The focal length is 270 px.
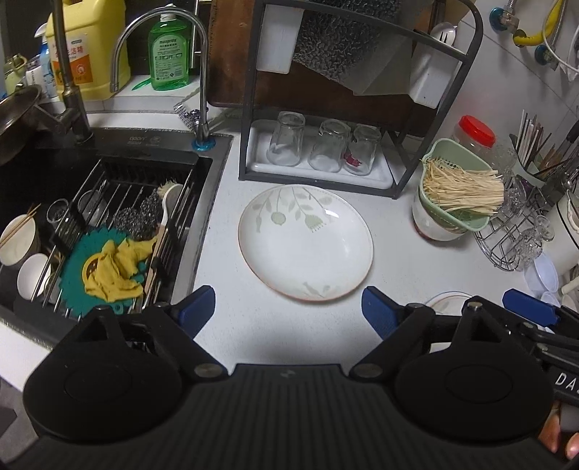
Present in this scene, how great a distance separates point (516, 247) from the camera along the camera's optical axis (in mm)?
420

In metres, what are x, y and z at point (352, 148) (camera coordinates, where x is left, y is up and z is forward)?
(-0.113, 0.144, 0.465)

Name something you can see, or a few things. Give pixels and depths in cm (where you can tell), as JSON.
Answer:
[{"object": "wire glass stand", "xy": [514, 239]}, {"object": "bowl", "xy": [440, 225], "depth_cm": 36.9}, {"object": "dark sink", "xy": [109, 203], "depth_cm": 45.6}]

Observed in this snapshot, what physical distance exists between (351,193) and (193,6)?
444 millimetres

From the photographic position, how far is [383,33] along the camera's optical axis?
0.251m

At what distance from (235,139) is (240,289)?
0.996 ft

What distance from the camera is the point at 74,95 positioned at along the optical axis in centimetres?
35.1

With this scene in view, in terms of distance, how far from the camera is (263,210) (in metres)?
0.386

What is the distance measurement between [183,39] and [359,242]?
1.677 ft

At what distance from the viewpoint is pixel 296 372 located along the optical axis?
59 millimetres

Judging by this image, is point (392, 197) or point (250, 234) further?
point (392, 197)

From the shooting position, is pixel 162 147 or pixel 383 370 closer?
pixel 383 370

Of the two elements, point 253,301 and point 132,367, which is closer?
point 132,367

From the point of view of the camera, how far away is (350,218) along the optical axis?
0.394 meters

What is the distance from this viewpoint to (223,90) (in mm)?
409

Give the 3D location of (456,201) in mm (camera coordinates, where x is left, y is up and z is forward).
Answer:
(-259, 41, 362)

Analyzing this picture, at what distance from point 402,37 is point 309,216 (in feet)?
0.947

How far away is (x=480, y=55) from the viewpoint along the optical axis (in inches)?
14.07
